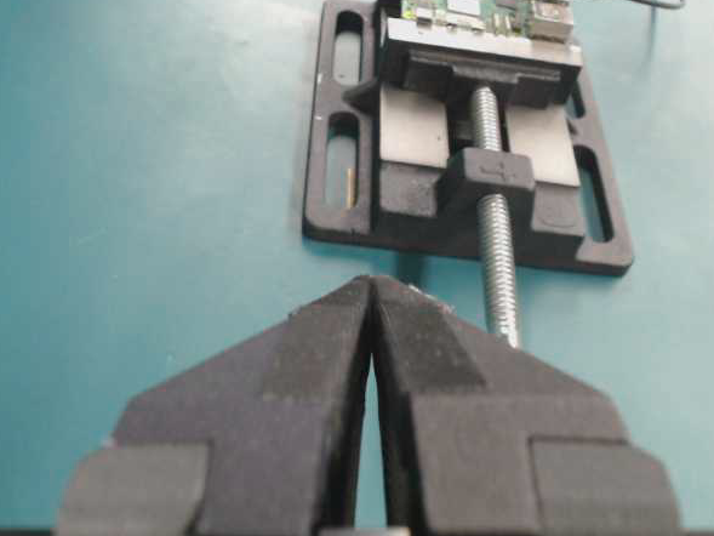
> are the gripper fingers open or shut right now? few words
Nearly shut, tips together
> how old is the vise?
Can't tell the vise's age from a photo.
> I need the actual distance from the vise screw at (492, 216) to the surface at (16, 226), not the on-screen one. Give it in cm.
21cm
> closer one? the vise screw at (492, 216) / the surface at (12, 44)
the vise screw at (492, 216)
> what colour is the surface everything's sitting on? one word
Teal
